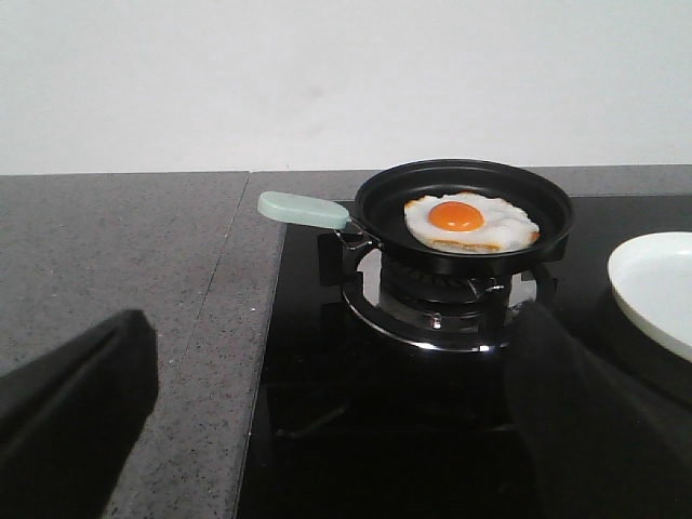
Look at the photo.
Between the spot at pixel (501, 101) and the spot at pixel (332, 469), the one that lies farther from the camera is the spot at pixel (501, 101).
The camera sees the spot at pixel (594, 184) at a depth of 664 mm.
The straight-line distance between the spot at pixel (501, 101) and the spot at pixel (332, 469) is 511 mm.
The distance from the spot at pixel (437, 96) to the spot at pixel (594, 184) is 223 mm.
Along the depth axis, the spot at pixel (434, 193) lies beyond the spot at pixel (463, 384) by 118 mm.
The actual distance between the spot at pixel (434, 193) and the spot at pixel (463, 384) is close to 184 mm.
